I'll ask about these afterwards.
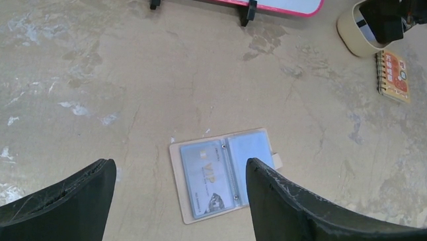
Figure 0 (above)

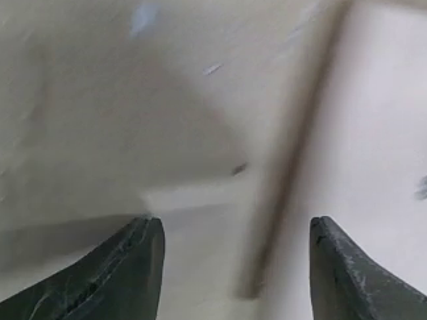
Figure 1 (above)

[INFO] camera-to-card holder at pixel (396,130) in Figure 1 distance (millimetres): 171
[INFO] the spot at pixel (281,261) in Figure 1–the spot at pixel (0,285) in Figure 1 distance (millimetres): 85
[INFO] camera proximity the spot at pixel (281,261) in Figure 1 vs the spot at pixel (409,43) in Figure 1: spot at pixel (409,43) in Figure 1
